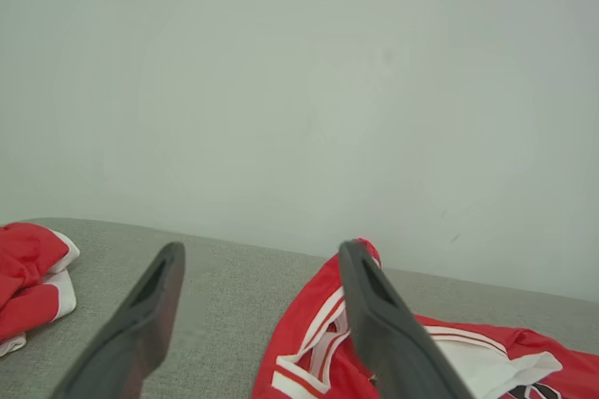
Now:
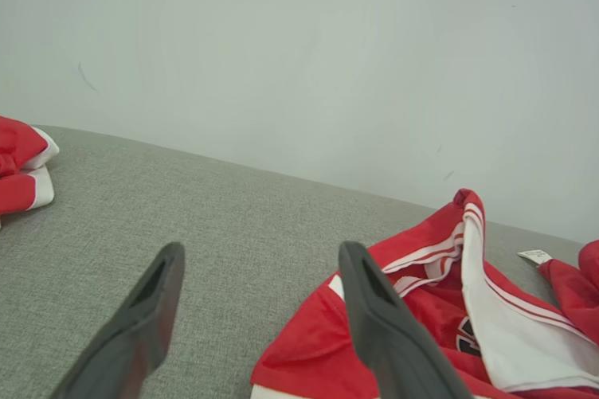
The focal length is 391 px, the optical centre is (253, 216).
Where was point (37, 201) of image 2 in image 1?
[60, 312]
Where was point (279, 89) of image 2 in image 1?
[283, 168]
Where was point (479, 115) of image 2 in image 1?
[478, 181]
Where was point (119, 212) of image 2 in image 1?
hidden
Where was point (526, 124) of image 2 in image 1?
[526, 186]
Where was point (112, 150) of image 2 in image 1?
[128, 244]
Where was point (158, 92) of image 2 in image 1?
[168, 177]
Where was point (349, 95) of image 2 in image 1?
[350, 169]
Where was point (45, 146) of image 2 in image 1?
[66, 250]
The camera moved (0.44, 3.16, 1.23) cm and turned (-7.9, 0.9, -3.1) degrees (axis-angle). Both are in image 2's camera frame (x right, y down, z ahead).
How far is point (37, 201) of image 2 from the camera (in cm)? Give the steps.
Same point in image 1: (60, 312)
Lens distortion: small
With the camera's turn undone = (60, 312) rotated by (7.9, -0.9, 3.1) degrees = (53, 246)
Parallax in y = 246 − 201 = 45 px
Pixels from centre = 246 − 216 = 30 px
Depth = (focal length × move down − pixels from centre × move ahead) / parallax = (391 × 3.16 − 30 × 1.23) / 45 = (1235.56 − 36.9) / 45 = 1198.66 / 45 = 26.6 cm
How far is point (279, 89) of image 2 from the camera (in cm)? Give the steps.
Same point in image 1: (283, 168)
Lens distortion: small
With the camera's turn undone = (283, 168) rotated by (7.9, -0.9, 3.1) degrees = (282, 114)
Parallax in y = 114 − 89 = 25 px
Pixels from centre = 114 − 216 = -102 px
Depth = (focal length × move down − pixels from centre × move ahead) / parallax = (391 × 3.16 − (-102) × 1.23) / 25 = (1235.56 − (-125.46)) / 25 = 1361.02 / 25 = 54.4 cm
